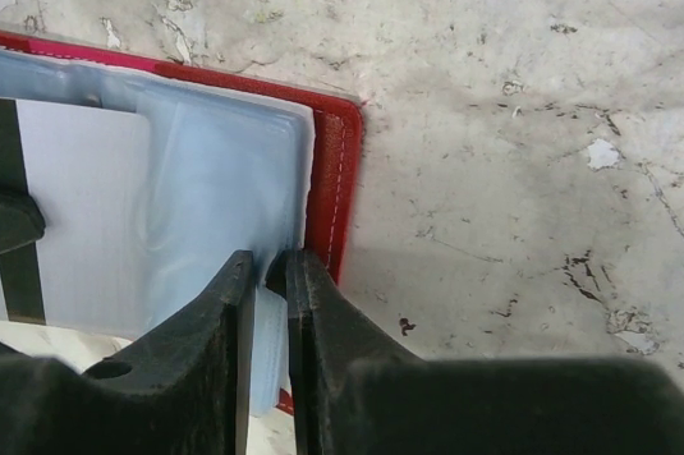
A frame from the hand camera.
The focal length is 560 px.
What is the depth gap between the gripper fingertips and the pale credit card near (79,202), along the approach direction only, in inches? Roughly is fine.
Approx. 1 in.
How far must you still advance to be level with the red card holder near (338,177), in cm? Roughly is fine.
Around 1 cm to go.
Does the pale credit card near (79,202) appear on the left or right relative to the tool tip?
Going by the photo, left.
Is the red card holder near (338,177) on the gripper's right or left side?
My answer: right.
